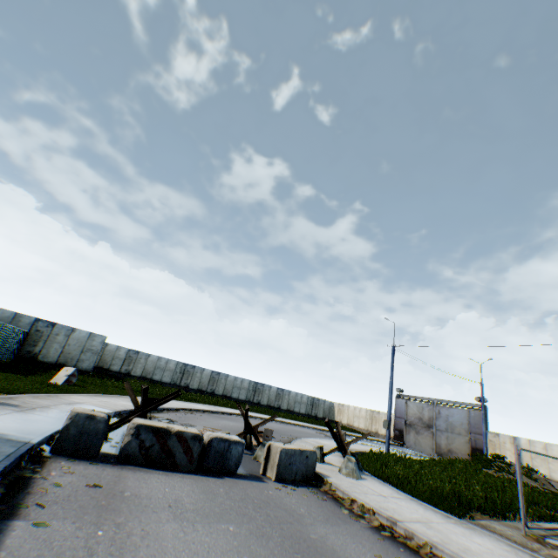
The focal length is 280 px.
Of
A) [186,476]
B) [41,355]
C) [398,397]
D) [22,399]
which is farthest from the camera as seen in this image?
[398,397]

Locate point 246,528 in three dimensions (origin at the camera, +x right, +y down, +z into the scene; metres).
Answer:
(-0.56, 4.26, 4.76)

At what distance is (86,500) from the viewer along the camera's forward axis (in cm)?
442

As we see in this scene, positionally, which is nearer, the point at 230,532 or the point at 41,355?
the point at 230,532

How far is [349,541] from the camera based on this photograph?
521 centimetres

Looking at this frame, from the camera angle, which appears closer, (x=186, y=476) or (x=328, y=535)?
(x=328, y=535)

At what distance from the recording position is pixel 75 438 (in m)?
6.20

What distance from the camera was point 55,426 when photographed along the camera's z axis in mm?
7234

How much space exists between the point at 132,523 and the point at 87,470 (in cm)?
223

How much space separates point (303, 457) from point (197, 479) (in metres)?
3.58

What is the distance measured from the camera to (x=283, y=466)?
26.6 feet

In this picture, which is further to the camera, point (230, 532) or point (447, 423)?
point (447, 423)

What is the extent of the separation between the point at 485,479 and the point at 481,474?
1370 mm

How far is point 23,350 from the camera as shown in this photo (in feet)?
66.0

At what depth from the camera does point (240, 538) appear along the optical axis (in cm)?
441

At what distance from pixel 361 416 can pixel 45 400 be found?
42092 mm

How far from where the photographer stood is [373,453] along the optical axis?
16000 millimetres

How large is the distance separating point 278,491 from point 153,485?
317cm

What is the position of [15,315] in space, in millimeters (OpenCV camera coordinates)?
(-19231, 2638, 20344)

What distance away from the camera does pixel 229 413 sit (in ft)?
75.9

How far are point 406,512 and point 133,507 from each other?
6.65m

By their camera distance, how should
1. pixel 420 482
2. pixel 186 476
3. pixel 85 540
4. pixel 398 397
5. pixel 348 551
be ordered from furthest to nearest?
1. pixel 398 397
2. pixel 420 482
3. pixel 186 476
4. pixel 348 551
5. pixel 85 540

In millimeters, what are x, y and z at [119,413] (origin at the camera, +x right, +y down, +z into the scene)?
(-6724, 5662, 11727)
